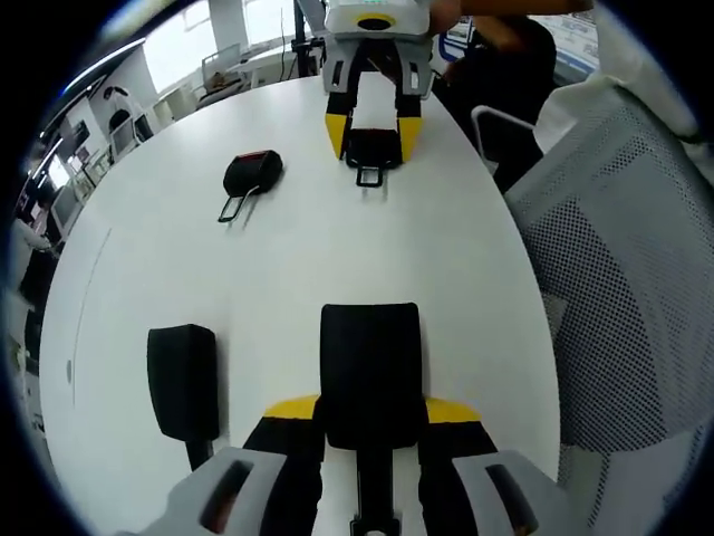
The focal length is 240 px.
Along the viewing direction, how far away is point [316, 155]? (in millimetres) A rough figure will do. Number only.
217
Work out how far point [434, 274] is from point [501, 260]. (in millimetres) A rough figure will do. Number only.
60
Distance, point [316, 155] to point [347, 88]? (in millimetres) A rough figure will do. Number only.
79
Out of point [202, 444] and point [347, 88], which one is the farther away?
point [347, 88]
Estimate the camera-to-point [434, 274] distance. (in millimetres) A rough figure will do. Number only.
157
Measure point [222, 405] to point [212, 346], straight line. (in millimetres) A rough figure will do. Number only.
39
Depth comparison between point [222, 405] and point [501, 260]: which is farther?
point [501, 260]
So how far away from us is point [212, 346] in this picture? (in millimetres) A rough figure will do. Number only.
122
